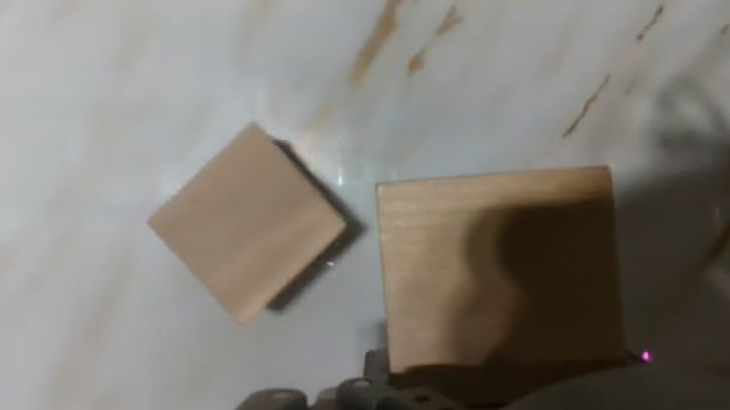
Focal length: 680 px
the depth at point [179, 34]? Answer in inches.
approx. 13.6 inches
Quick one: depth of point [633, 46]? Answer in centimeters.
approx. 34.5 centimeters
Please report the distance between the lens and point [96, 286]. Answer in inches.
approx. 13.5 inches
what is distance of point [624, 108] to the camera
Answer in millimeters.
approx. 344 millimeters
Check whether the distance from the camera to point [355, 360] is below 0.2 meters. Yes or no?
no
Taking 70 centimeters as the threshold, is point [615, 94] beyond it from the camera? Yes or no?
no
